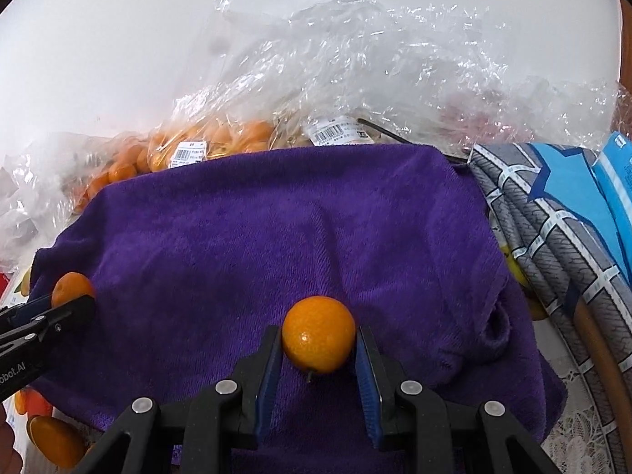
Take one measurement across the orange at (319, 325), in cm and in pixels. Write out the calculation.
Actual span ≈ 3.2 cm
Edge pixels: (312, 371), (324, 296)
Apparent span = sqrt((324 - 312)^2 + (371 - 296)^2) = 76 px
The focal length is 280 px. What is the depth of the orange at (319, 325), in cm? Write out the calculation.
Distance = focal length * actual span / apparent span = 280 * 3.2 / 76 = 11.8 cm
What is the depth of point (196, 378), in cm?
12.8
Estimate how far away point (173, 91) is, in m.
0.295
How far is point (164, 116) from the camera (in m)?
0.317
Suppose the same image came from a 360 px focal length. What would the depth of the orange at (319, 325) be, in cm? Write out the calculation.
Distance = focal length * actual span / apparent span = 360 * 3.2 / 76 = 15.2 cm
